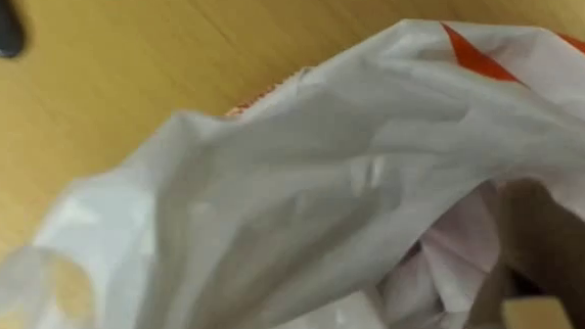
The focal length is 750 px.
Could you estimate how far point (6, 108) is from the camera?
33.5cm

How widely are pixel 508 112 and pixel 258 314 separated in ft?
0.369

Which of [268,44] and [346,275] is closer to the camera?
[346,275]

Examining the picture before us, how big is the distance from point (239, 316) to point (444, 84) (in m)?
0.106

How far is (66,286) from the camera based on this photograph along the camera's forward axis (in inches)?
13.72

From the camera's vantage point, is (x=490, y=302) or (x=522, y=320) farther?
(x=490, y=302)

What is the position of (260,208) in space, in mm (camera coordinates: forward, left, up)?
(255, 10, -15)

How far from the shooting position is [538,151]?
256 mm

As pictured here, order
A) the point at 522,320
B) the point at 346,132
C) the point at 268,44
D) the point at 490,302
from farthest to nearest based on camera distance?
the point at 268,44 → the point at 346,132 → the point at 490,302 → the point at 522,320

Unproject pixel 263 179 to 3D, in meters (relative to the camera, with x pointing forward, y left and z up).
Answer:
(0.257, 0.009, -0.005)

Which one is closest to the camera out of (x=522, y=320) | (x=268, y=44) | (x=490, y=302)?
(x=522, y=320)

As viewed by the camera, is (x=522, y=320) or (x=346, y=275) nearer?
(x=522, y=320)

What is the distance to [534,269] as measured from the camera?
0.144 m

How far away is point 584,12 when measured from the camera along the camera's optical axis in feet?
0.925

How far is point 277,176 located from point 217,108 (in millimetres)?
70

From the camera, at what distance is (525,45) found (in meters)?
0.271

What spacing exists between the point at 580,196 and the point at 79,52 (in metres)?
0.205

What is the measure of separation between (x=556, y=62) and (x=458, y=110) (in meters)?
0.049

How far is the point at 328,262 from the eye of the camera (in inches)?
10.84

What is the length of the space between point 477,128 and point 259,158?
7.5 cm

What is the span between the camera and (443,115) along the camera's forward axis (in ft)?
0.845

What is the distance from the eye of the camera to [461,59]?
0.267m

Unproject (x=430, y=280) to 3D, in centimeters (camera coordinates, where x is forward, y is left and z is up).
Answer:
(29.4, -5.5, -4.6)
